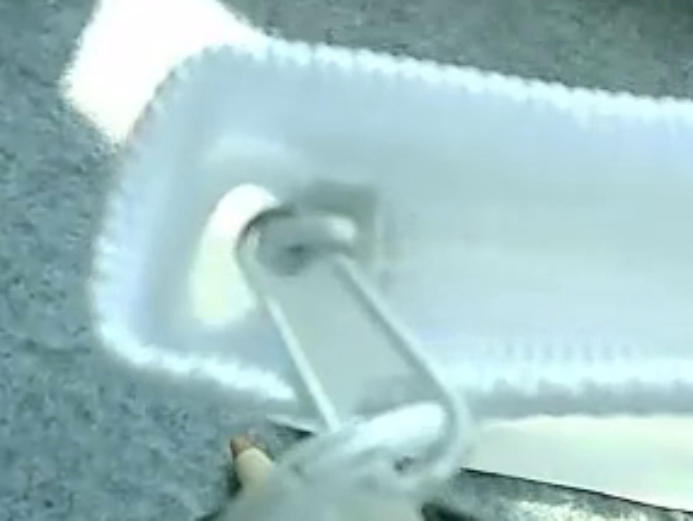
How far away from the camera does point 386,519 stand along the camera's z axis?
0.105 metres

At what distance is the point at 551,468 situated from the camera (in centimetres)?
27.3

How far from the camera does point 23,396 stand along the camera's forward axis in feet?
0.951

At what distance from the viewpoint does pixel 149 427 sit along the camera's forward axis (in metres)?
0.284

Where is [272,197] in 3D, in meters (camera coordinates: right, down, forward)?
(-0.007, -0.006, 0.107)

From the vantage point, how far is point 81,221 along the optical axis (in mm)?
331

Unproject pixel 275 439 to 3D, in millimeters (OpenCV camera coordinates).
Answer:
(-19, 47, 284)

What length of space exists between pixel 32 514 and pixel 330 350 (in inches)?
7.30

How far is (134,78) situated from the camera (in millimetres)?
374

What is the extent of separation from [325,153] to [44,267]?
22.8 cm

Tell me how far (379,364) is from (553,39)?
0.316 metres

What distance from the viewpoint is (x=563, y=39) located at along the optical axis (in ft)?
1.312

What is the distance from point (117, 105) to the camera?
36.5 centimetres

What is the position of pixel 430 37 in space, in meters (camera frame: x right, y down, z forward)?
(0.030, -0.080, 0.397)

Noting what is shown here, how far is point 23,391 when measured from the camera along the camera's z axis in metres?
0.291

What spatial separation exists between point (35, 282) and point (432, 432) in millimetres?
234

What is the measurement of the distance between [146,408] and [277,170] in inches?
7.62
